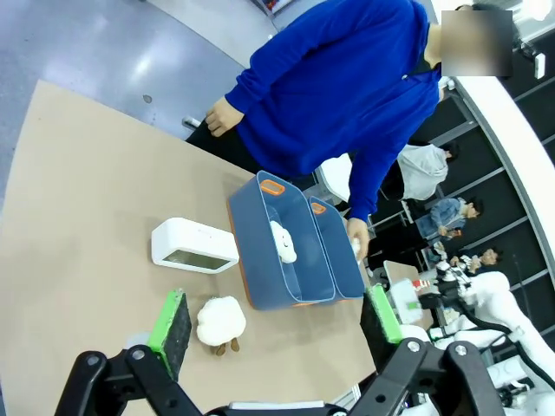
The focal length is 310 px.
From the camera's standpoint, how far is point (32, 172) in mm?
323

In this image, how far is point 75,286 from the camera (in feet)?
1.058

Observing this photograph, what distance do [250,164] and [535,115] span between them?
478.3cm

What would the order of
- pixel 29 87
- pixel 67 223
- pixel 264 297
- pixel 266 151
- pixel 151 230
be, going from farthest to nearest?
pixel 29 87 → pixel 266 151 → pixel 264 297 → pixel 151 230 → pixel 67 223

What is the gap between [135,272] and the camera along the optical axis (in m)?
0.408

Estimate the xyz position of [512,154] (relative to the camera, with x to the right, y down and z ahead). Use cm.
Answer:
(340.4, -83.8, 359.0)

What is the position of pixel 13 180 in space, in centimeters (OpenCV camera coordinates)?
(-33.3, -4.0, 29.5)

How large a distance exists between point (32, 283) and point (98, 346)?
10.9cm

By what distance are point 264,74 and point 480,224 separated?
14.503ft

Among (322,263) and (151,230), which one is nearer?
(151,230)

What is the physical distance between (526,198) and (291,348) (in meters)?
4.477

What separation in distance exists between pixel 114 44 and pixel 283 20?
2.314 metres

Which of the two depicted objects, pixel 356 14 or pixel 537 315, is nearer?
pixel 356 14

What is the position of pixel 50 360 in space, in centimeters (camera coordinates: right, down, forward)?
(-24.9, 16.2, 25.4)

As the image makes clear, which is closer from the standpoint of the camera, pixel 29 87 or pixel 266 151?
pixel 266 151

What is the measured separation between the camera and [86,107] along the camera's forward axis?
43.8 cm

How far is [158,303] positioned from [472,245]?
457.8 cm

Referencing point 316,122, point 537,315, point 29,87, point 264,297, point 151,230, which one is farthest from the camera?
point 537,315

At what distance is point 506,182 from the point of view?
12.360 ft

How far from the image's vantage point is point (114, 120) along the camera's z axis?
0.482 metres

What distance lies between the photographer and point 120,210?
42.9cm

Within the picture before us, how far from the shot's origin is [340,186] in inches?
61.96

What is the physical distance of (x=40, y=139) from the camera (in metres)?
0.348
